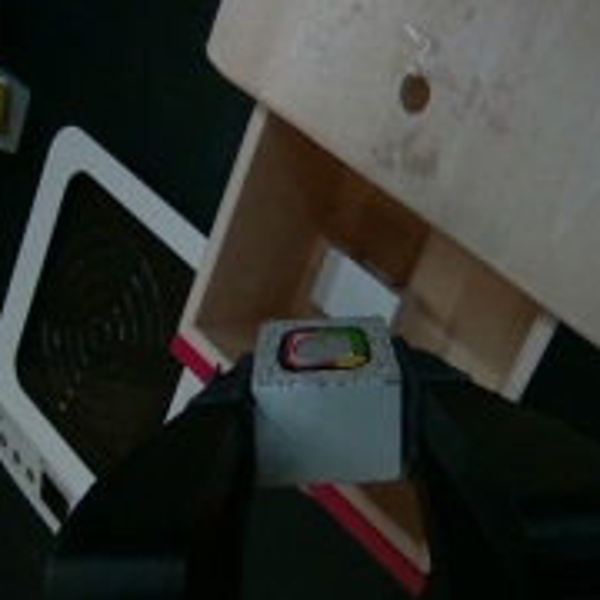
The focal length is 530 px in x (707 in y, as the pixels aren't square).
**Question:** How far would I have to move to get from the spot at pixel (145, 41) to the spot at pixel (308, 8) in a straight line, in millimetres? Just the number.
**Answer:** 169

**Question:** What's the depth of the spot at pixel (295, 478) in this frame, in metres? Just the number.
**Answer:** 0.123

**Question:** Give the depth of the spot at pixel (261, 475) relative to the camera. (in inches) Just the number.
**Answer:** 4.9

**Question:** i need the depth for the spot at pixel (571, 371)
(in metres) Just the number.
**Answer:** 0.219

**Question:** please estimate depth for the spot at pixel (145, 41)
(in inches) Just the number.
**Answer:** 12.0

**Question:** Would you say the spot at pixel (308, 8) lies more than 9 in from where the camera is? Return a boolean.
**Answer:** False

